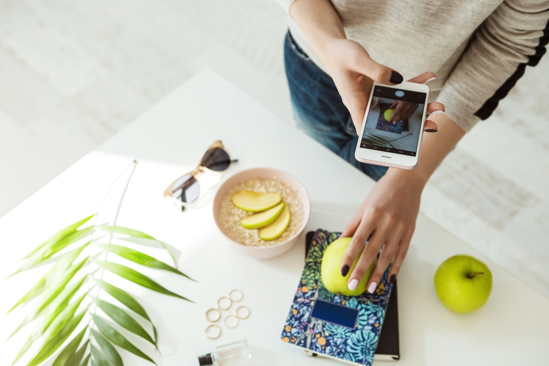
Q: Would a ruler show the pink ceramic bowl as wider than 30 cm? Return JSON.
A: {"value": false}
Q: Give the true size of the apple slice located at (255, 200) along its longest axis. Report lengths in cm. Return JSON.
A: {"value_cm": 7.9}
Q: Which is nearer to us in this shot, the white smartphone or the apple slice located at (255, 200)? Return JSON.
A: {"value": "white smartphone"}
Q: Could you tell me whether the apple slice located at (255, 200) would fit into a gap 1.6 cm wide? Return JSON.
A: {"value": false}
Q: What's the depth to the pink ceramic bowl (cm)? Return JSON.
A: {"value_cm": 91.6}
